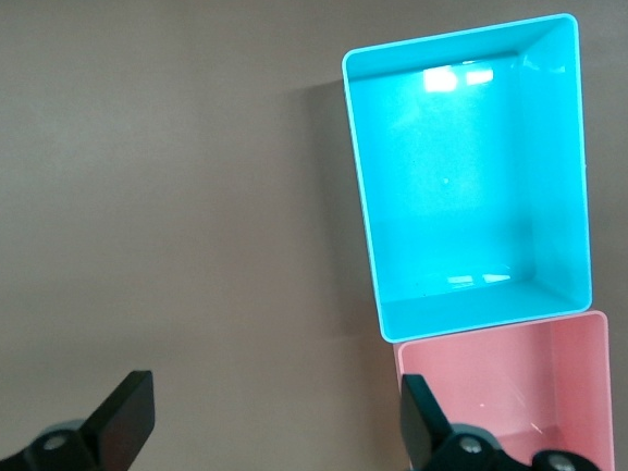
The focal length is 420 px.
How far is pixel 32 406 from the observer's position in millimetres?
586

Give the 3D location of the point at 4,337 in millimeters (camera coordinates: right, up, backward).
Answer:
(-423, -140, -567)

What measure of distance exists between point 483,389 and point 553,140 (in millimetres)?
348

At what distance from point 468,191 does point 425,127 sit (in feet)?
0.333

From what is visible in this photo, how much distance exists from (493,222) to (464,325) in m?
0.159

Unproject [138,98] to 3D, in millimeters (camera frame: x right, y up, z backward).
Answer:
(-218, 171, -516)

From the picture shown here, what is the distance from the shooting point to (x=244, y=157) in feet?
1.745

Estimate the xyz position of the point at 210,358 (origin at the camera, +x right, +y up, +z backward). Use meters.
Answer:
(-0.143, -0.170, -0.580)

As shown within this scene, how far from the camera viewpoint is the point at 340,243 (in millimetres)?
555

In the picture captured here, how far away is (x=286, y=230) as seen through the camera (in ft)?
1.805

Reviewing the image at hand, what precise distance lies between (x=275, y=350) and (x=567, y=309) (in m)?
0.362

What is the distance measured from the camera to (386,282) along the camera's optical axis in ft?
1.867

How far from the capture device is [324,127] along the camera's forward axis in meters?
0.528

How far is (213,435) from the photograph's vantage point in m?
0.602

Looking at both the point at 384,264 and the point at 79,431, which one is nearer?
the point at 79,431

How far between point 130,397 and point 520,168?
54.5 centimetres

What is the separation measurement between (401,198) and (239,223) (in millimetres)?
212

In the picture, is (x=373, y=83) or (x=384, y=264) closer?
(x=373, y=83)

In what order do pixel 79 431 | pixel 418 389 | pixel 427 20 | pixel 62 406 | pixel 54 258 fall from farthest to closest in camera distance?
pixel 62 406, pixel 54 258, pixel 427 20, pixel 418 389, pixel 79 431

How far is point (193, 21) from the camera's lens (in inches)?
19.72

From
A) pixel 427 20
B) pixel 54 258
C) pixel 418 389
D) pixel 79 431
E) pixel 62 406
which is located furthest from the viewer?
pixel 62 406

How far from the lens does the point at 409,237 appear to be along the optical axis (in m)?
0.558
